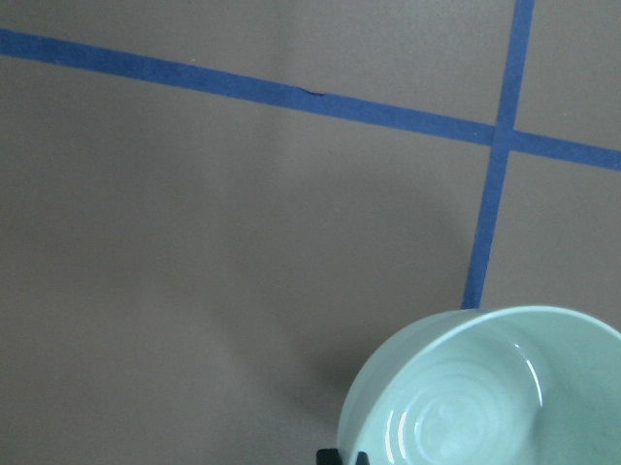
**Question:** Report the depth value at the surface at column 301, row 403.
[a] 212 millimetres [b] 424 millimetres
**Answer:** a

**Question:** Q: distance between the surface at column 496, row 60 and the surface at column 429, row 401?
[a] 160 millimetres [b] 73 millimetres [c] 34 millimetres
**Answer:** a

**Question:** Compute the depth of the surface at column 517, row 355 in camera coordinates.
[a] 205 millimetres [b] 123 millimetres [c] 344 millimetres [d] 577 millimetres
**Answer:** a

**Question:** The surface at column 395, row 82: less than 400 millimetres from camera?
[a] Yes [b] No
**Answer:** a

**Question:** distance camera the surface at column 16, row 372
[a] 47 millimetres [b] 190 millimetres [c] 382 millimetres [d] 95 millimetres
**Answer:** b

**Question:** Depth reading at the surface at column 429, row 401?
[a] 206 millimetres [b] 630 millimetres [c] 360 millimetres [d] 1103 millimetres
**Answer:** a

